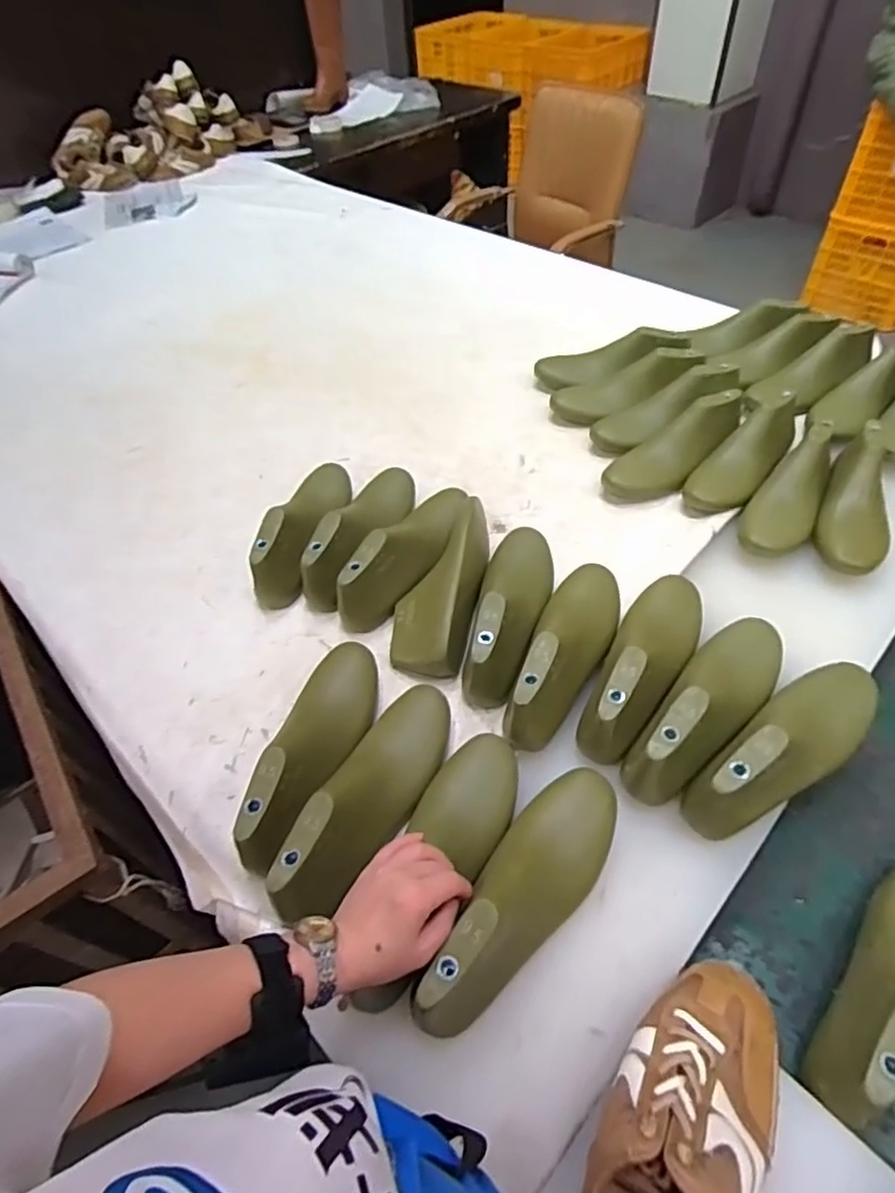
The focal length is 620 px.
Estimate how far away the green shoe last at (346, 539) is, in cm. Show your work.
Opposite edges: (406, 471), (305, 601)
True size ≈ 22.5 cm
Apparent size = √((406 − 305)² + (601 − 471)²) = 165 px
Depth = focal length × true size / apparent size = 620 × 22.5 / 165 = 84.5 cm
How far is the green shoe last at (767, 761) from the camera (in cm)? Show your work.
Opposite edges: (701, 836), (866, 671)
True size ≈ 23.0 cm
Apparent size = √((866 − 701)² + (836 − 671)²) = 233 px
Depth = focal length × true size / apparent size = 620 × 23.0 / 233 = 61.2 cm
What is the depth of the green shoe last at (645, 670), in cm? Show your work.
Opposite edges: (693, 584), (581, 754)
True size ≈ 22.2 cm
Apparent size = √((693 − 581)² + (754 − 584)²) = 204 px
Depth = focal length × true size / apparent size = 620 × 22.2 / 204 = 67.5 cm
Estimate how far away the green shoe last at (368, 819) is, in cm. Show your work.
Opposite edges: (446, 699), (276, 913)
True size ≈ 26.3 cm
Apparent size = √((446 − 276)² + (913 − 699)²) = 273 px
Depth = focal length × true size / apparent size = 620 × 26.3 / 273 = 59.7 cm
